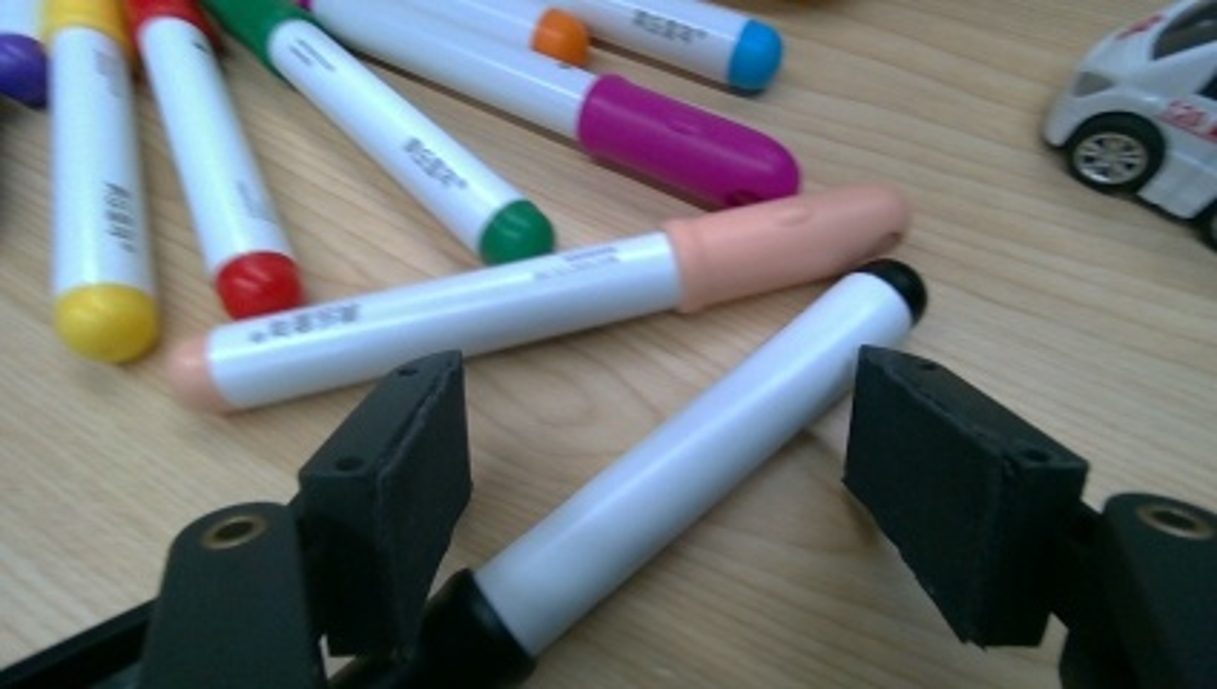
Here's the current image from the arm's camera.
Would shifting the toy ambulance at [1129, 122] a little to the left in the picture bring it closer to the peach-capped marker at [727, 254] there?
=> yes
Which side of the peach-capped marker at [727, 254], right or left as the camera sees it, would you poke so that it slides closer to the toy ambulance at [1129, 122]?
=> left
If the robot collected items in top-down order as shown in the photo, which of the toy ambulance at [1129, 122] or the peach-capped marker at [727, 254] would be collected later?
=> the peach-capped marker
